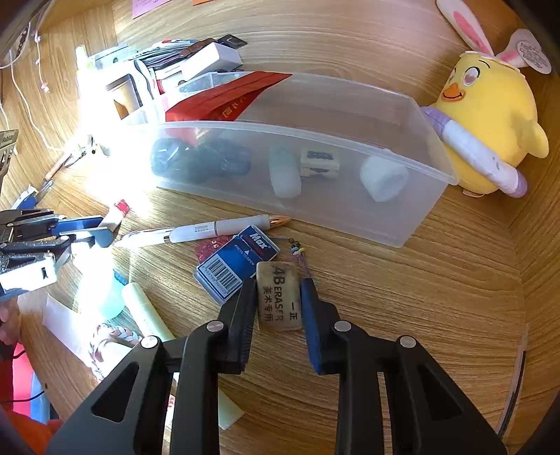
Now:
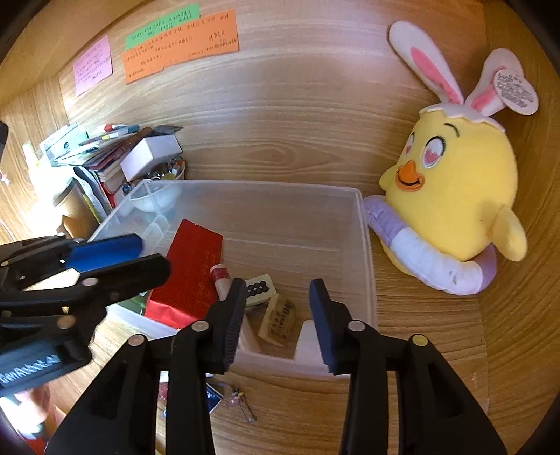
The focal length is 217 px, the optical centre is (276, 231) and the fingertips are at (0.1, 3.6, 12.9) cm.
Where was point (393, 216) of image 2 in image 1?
[443, 113]
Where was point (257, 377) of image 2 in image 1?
[320, 236]
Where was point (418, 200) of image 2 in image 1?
[461, 105]
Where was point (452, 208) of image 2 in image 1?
[488, 112]
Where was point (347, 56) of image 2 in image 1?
[401, 7]
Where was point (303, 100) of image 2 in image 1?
[361, 33]
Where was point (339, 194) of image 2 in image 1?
[395, 99]
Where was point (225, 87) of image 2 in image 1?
[295, 13]
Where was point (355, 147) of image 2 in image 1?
[405, 80]
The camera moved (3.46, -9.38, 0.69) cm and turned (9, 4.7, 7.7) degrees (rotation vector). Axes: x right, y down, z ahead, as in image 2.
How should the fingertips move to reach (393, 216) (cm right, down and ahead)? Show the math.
In image 1: (443, 113)
Lens distortion: too large to triangulate
Depth ~ 15.6 cm
Right of the camera ~ 9.5 cm
Down from the camera ~ -1.3 cm
From the fingertips = (right, down, depth) - fingertips = (9.5, -1.3, 15.6) - (0.1, 3.6, 12.9) = (9.4, -4.9, 2.7) cm
Between the fingers? no
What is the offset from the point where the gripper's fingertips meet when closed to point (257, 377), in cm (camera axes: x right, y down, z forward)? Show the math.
In image 1: (320, 236)
Lens distortion: too large to triangulate
Depth ~ 14.4 cm
Right of the camera ~ -1.5 cm
Down from the camera ~ 11.7 cm
From the fingertips = (right, down, depth) - fingertips = (-1.5, 11.7, 14.4) - (0.1, 3.6, 12.9) = (-1.6, 8.1, 1.5) cm
Between the fingers? no
